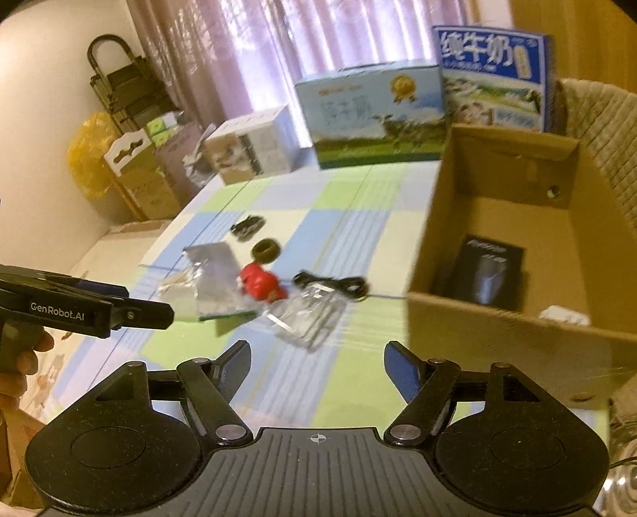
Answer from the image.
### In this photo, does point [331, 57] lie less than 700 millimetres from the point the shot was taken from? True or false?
false

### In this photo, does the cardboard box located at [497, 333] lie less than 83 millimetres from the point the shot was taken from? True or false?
false

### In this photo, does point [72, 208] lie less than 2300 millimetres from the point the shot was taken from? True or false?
true

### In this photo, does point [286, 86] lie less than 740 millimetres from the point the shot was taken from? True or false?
false

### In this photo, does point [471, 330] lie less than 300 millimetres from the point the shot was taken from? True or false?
true

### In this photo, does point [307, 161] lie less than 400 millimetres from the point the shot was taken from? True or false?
false

